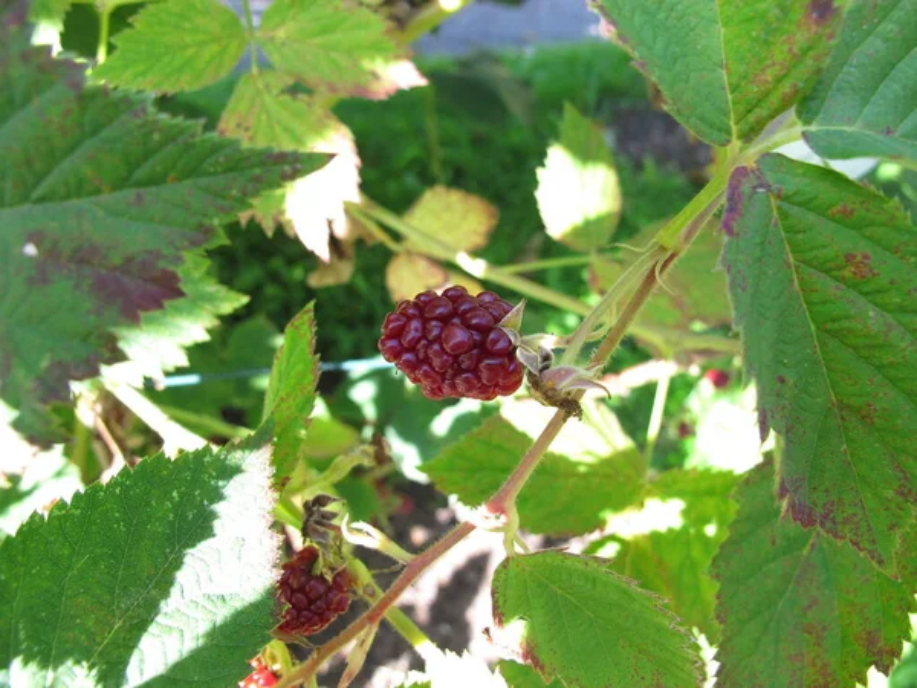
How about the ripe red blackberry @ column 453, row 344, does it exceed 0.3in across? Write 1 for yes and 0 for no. 1
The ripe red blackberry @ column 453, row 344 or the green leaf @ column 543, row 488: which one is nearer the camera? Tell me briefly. That would be the ripe red blackberry.
